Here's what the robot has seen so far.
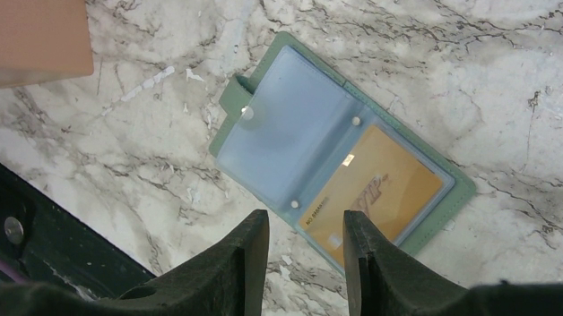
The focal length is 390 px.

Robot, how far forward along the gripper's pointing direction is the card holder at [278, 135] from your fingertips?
Close to 9.5cm.
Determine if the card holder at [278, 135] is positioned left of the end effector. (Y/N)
Y.
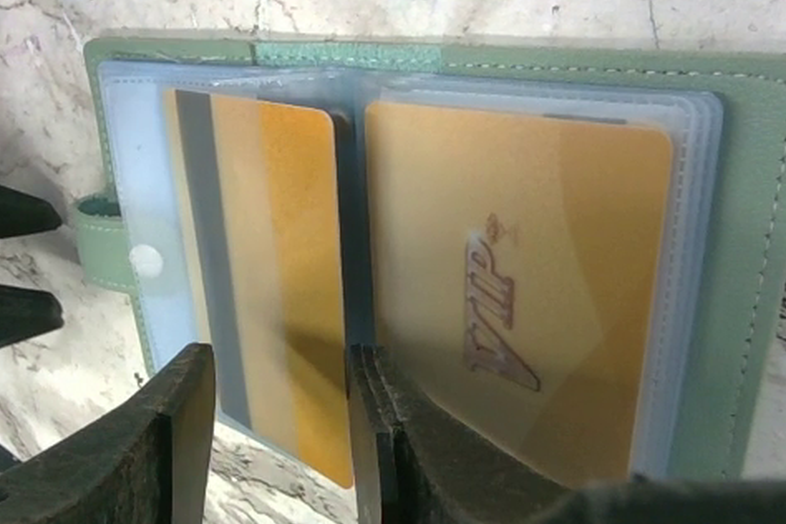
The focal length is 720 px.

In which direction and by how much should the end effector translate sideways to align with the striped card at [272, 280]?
Close to 0.3cm left.
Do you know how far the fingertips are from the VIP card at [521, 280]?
5.2cm in a straight line.
